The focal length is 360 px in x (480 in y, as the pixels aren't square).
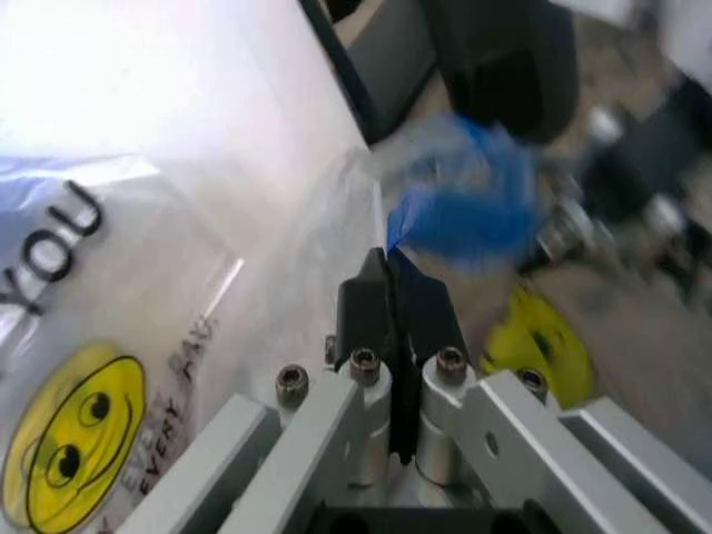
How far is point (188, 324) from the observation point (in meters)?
0.34

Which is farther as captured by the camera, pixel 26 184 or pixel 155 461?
pixel 155 461

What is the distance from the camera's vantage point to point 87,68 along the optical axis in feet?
1.04

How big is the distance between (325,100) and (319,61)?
0.04 meters

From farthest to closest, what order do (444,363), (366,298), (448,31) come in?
(448,31)
(366,298)
(444,363)

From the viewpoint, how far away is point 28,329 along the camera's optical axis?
9.91 inches

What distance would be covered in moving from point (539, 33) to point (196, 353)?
0.61m

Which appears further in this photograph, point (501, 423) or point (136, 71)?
point (136, 71)

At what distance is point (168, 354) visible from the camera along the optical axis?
32.8 centimetres

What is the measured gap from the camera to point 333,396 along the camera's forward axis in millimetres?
76

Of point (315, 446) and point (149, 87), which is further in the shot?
point (149, 87)

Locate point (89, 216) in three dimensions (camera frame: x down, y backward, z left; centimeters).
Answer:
(-2.9, -25.8, 19.0)

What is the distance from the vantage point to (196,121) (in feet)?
1.31

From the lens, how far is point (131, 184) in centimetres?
27.3

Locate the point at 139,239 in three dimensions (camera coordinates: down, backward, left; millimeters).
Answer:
(-18, -285, 170)

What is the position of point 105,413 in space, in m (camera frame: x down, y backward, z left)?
(0.088, -0.292, 0.203)

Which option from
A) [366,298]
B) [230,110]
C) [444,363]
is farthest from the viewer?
[230,110]

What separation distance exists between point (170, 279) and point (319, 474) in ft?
0.95

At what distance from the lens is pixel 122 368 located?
0.30 meters

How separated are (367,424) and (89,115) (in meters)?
0.36

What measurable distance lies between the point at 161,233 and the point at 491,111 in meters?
0.57

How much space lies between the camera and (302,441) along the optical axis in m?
0.07

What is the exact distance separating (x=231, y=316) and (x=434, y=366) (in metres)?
0.30
